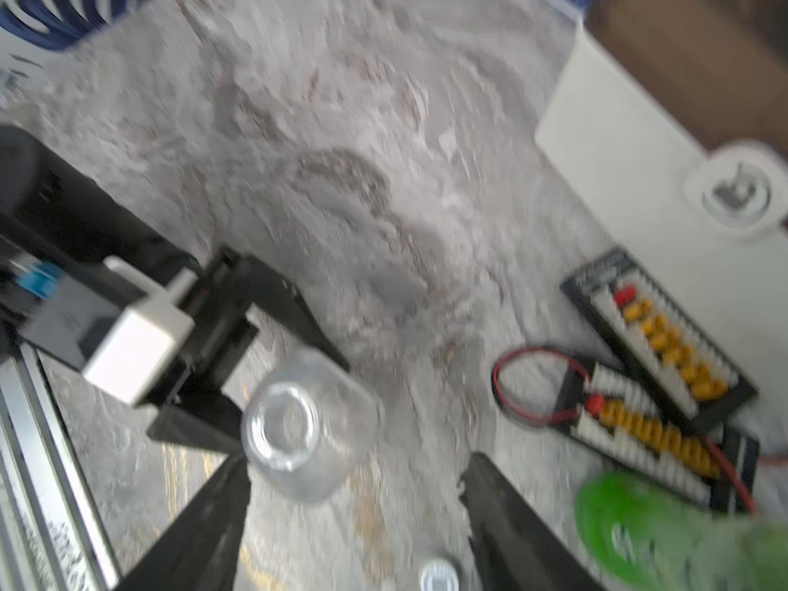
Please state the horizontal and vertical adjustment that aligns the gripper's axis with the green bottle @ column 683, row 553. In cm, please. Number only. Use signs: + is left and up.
[-16.5, -11.4]
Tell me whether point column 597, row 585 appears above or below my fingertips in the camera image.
below
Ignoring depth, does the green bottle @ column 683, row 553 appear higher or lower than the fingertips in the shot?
lower
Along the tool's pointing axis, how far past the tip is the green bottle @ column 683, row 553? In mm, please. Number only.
43
